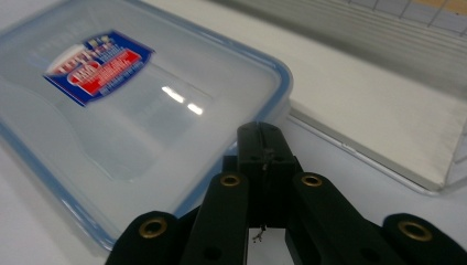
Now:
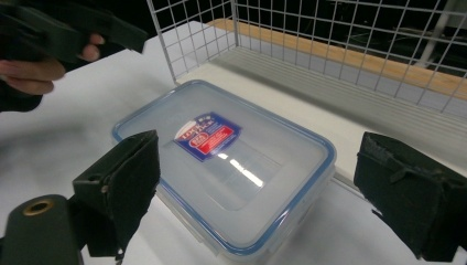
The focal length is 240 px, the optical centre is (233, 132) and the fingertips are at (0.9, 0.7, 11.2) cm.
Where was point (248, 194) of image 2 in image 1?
[153, 151]
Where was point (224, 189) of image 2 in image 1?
[115, 146]
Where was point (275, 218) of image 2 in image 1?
[198, 181]
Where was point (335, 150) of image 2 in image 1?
[291, 76]
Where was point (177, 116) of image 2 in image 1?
[57, 39]
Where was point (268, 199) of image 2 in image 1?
[187, 153]
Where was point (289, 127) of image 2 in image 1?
[224, 46]
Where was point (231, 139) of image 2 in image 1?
[135, 69]
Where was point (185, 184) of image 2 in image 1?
[52, 144]
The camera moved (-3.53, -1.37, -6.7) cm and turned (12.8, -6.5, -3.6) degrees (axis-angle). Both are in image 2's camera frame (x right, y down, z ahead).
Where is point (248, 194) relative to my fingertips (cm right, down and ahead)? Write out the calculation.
In image 1: (153, 151)
Lens distortion: small
With the camera's turn undone = (153, 151) rotated by (-12.8, 6.5, 3.6) degrees = (177, 201)
Parallax in x = 177 - 248 = -71 px
Pixels from centre = 177 - 233 = -56 px
Depth = (focal length × move right - pixels from centre × move ahead) / parallax = (240 × (-3.53) - (-56) × (-6.7)) / (-71) = (-847.2 - 375.2) / (-71) = -1222.4 / (-71) = 17.2 cm
Right of the camera = (x - centre x) × depth / focal length = (248 - 233) × 17.2 / 240 = 1.1 cm
Down from the camera = (y - centre y) × depth / focal length = (194 - 132) × 17.2 / 240 = 4.4 cm
Offset = (right, down, depth) - fingertips = (1.1, 4.4, 17.2) - (0.9, 0.7, 11.2) = (0.2, 3.7, 6.0) cm
Between the fingers? no
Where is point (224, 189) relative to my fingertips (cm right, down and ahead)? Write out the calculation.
In image 1: (115, 146)
Lens distortion: small
With the camera's turn undone = (115, 146) rotated by (-12.8, 6.5, 3.6) degrees = (142, 193)
Parallax in x = 142 - 224 = -82 px
Pixels from centre = 142 - 233 = -91 px
Depth = (focal length × move right - pixels from centre × move ahead) / parallax = (240 × (-3.53) - (-91) × (-6.7)) / (-82) = (-847.2 - 609.7) / (-82) = -1456.9 / (-82) = 17.8 cm
Right of the camera = (x - centre x) × depth / focal length = (224 - 233) × 17.8 / 240 = -0.7 cm
Down from the camera = (y - centre y) × depth / focal length = (189 - 132) × 17.8 / 240 = 4.2 cm
Offset = (right, down, depth) - fingertips = (-0.7, 4.2, 17.8) - (0.9, 0.7, 11.2) = (-1.6, 3.5, 6.6) cm
Between the fingers? no
